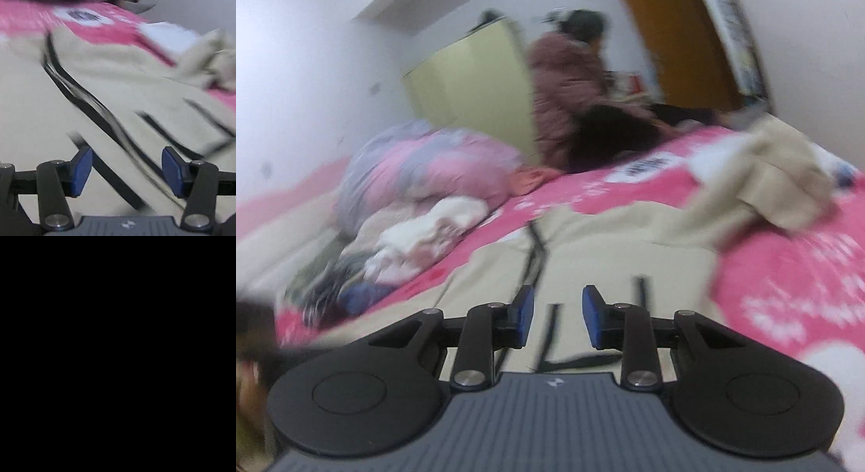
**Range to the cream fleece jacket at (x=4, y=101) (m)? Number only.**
0.292

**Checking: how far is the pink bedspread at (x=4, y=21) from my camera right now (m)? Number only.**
0.541

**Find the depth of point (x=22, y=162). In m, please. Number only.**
0.227

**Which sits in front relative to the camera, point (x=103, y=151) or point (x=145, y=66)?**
point (x=103, y=151)

